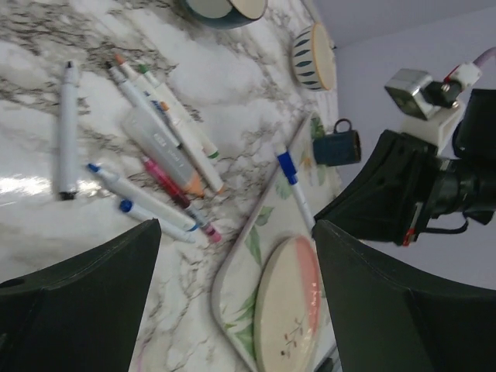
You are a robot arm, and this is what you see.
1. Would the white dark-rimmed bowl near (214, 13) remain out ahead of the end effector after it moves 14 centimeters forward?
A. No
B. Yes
B
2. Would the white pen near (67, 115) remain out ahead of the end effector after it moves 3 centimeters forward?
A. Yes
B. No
A
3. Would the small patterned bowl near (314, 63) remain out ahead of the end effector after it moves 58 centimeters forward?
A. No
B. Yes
A
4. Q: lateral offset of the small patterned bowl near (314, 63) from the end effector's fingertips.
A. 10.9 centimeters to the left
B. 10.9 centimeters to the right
B
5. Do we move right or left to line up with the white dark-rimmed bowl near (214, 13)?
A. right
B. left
B
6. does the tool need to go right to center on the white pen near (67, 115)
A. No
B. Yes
A
